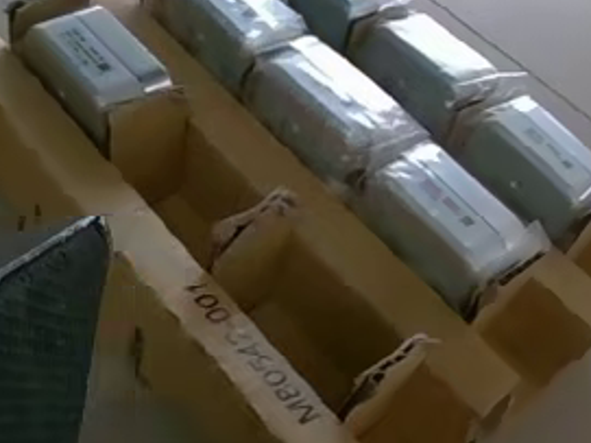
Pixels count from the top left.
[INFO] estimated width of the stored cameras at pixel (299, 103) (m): 0.03
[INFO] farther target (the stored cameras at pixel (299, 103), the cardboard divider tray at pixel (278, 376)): stored cameras
